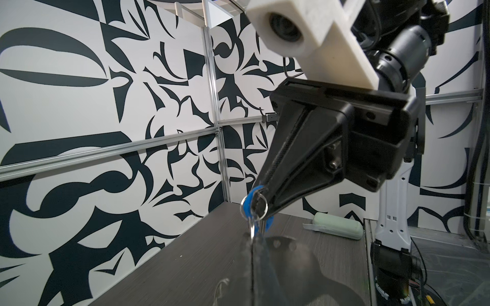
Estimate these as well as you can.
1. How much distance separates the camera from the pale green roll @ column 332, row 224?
661 mm
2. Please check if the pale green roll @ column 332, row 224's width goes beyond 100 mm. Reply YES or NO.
NO
